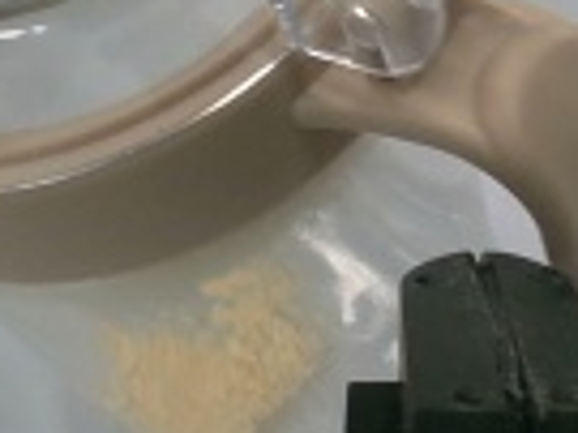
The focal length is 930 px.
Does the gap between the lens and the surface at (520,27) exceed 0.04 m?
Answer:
Yep.
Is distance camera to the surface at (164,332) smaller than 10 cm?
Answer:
Nope.
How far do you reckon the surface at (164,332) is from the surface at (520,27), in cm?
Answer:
Around 11.7 cm, point to point.
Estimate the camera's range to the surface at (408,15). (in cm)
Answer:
8.1 cm, roughly.
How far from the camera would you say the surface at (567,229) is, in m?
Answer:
0.075 m or so.
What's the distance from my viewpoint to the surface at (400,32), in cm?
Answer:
The surface at (400,32) sits about 8.2 cm away.
